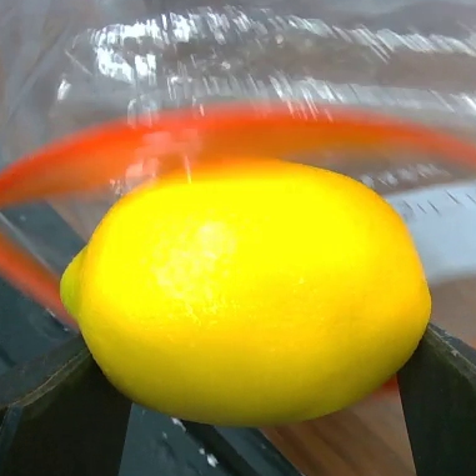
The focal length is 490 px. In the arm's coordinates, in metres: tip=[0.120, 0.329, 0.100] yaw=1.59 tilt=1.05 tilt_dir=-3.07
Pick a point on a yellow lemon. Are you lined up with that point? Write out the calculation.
Yellow lemon: at (246, 291)
Spot straight below the gripper: (267, 320)
Offset right in the image ≈ 0.003 m
Offset up in the image ≈ 0.002 m
Image right, in the arm's axes = (cos(yaw), sin(yaw)) = (cos(1.59), sin(1.59)) = (-0.019, 1.000)
Image up, in the arm's axes = (-sin(yaw), cos(yaw)) = (-1.000, -0.019)
Move = offset right × image right + offset up × image up = 0.003 × (-0.019, 1.000) + 0.002 × (-1.000, -0.019) = (-0.002, 0.003) m
New position = tip + move = (0.120, 0.329) + (-0.002, 0.003) = (0.118, 0.332) m
Distance to move = √((-0.002)² + 0.003²) = 0.004 m
Lined up (within 0.02 m)? 0.004 < 0.02, so yes
